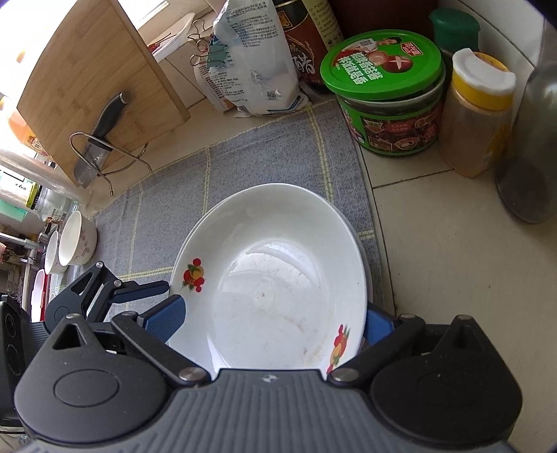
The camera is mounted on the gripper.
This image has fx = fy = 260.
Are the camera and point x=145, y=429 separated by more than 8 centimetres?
no

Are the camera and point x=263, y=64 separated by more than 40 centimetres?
no

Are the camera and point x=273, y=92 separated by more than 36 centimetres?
no

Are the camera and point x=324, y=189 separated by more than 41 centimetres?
no

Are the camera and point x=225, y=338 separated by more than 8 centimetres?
yes

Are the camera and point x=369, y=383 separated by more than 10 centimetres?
no

